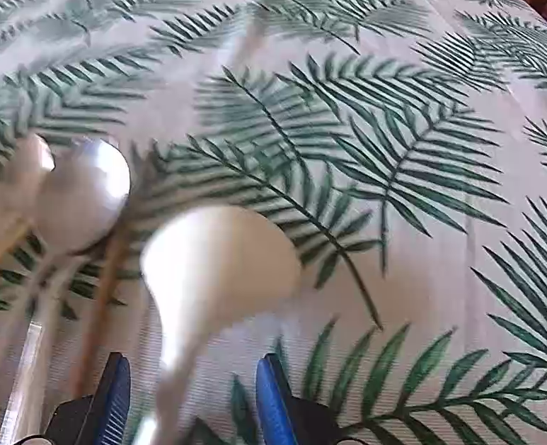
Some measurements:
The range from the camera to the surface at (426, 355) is 0.139m.
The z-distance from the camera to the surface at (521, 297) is 0.156m.
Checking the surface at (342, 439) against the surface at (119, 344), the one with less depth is the surface at (342, 439).
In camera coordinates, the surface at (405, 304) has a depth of 0.153m.
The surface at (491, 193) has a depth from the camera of 0.197m.
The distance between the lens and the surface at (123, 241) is 0.165m.
